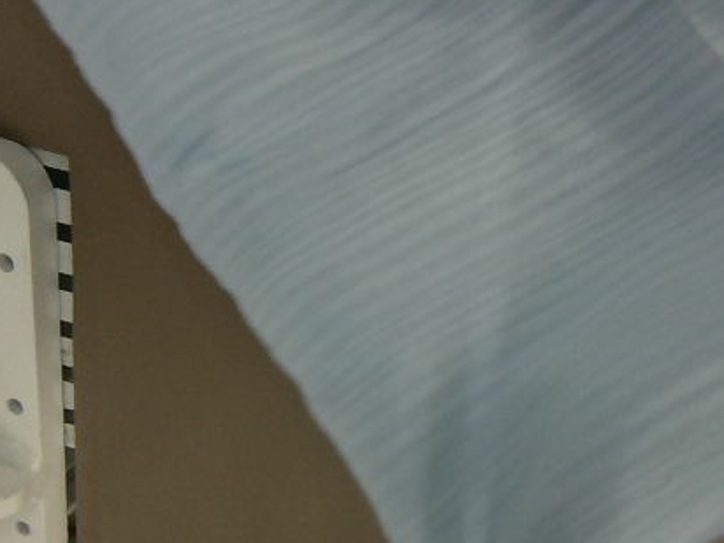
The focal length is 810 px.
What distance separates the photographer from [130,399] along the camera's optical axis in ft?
1.019

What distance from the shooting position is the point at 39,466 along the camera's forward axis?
12.65 inches

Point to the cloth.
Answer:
(552, 215)

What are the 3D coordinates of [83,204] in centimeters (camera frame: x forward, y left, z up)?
(28.5, 9.5, 2.3)

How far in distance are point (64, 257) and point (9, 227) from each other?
0.067ft

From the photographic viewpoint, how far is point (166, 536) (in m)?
0.332

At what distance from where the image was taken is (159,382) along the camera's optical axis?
0.304 metres

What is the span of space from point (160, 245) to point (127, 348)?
1.80 inches

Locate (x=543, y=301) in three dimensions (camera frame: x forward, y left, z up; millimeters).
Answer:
(235, -53, -9)

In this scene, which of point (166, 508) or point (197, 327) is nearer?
point (197, 327)

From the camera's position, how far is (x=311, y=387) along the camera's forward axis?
25.8 cm

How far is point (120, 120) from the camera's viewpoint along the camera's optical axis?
0.265 m

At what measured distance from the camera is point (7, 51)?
0.893 ft

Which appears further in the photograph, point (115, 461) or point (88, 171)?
point (115, 461)

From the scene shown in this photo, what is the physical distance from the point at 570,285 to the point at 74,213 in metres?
0.170

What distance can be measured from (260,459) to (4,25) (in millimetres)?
171

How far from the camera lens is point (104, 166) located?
277 millimetres

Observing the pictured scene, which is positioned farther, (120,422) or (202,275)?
(120,422)
